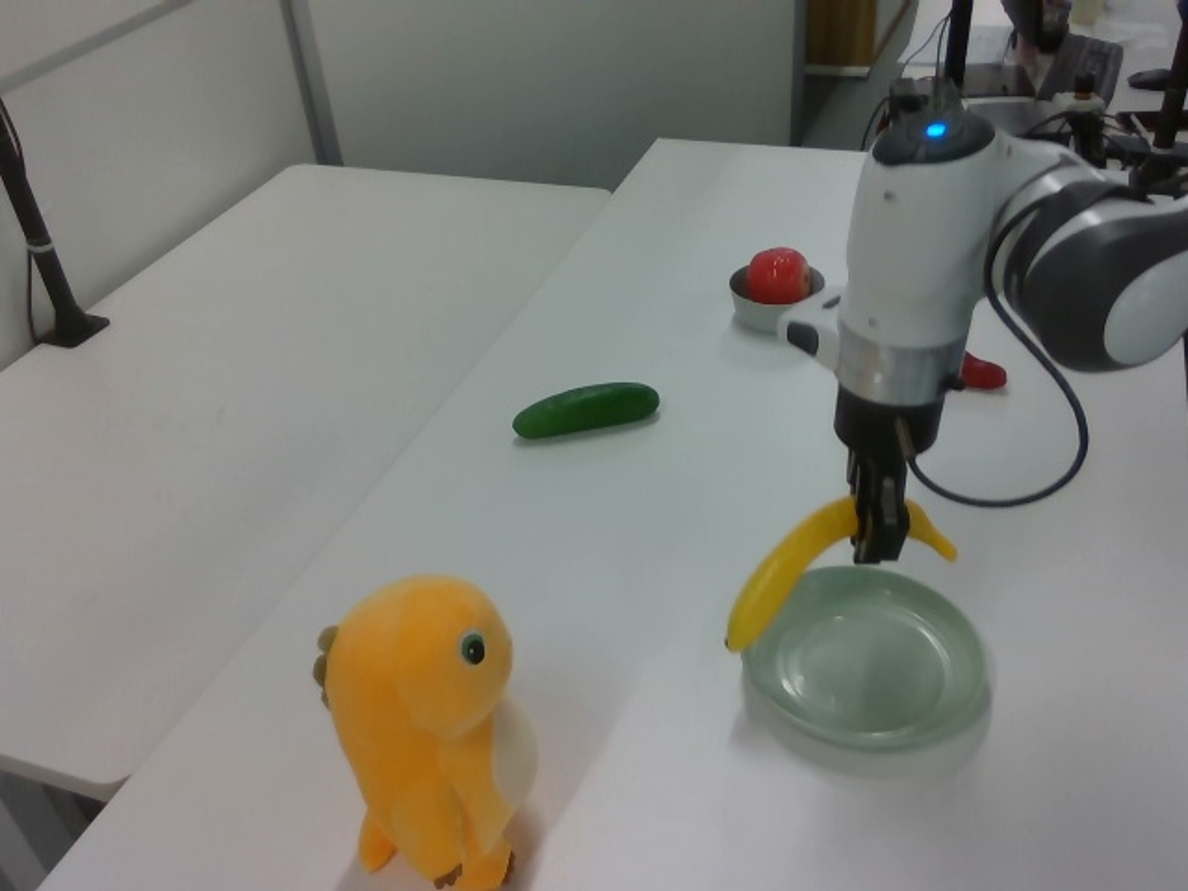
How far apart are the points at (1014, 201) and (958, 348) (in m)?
0.099
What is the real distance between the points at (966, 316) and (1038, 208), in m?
0.083
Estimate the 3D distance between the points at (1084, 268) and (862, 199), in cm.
13.8
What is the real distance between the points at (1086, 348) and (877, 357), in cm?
13.2
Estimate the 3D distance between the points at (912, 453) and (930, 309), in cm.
12.5
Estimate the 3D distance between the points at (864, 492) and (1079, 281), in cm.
24.9
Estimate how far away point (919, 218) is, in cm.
68.0
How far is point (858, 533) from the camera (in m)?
0.871
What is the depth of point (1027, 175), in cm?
70.6
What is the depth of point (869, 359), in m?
0.753
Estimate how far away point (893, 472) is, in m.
0.811
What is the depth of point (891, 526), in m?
0.809
